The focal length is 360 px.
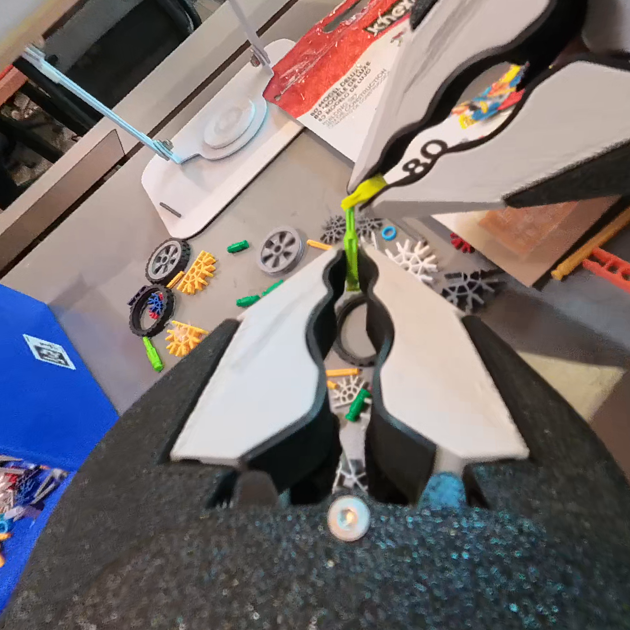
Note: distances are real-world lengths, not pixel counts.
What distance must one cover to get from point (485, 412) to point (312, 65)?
0.368 m

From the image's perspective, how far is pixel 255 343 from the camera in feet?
0.295

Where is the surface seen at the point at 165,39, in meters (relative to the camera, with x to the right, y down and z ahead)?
(-0.477, -0.901, 1.170)

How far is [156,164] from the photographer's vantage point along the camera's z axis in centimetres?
41.7

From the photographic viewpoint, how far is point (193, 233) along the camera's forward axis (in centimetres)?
33.1

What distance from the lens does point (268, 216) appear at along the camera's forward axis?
29.5 cm

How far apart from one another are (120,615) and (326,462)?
0.503ft

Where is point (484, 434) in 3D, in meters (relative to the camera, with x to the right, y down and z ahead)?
(0.032, 0.021, 0.065)

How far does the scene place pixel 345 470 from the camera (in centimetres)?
18.8

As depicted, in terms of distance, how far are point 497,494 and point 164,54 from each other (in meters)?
1.544

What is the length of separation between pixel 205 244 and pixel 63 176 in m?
0.376

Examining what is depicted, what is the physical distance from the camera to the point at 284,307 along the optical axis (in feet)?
0.331

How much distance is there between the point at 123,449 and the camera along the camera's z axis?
7.1 cm

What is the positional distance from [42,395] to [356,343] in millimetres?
194

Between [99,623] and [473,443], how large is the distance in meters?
0.057

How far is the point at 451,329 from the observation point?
0.088m

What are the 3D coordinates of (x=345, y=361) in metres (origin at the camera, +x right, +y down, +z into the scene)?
(0.020, 0.026, 0.213)

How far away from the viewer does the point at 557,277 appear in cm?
16.3
